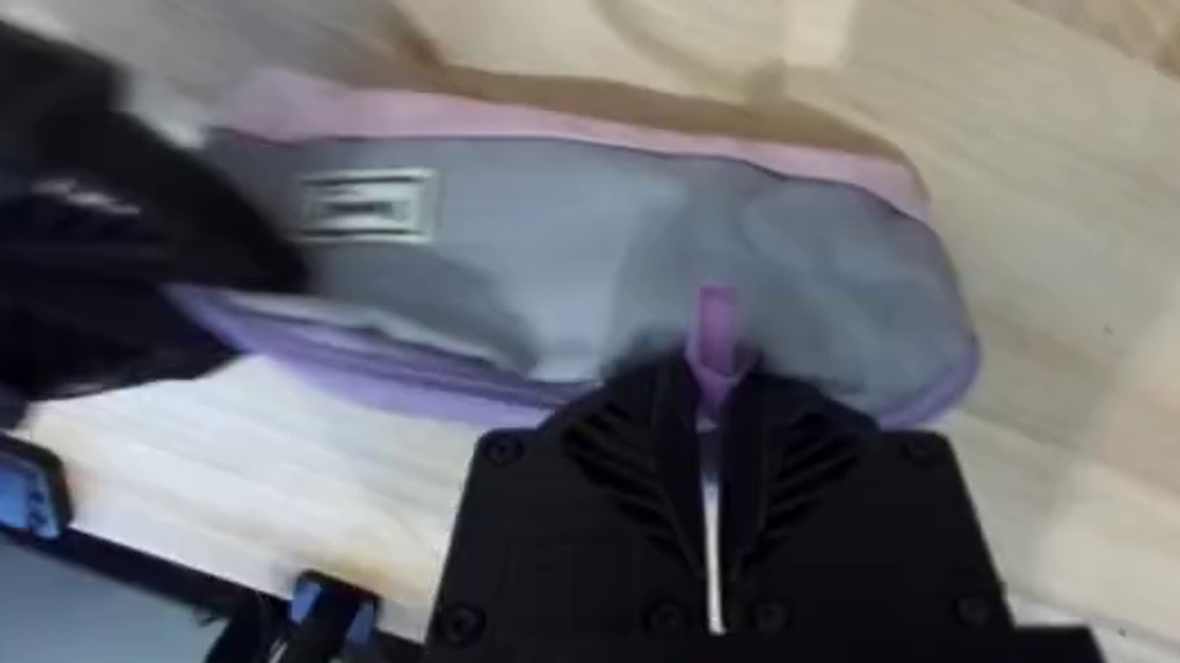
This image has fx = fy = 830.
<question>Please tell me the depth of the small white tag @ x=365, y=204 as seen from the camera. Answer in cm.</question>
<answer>22.3 cm</answer>
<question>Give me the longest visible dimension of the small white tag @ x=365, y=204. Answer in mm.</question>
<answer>36 mm</answer>
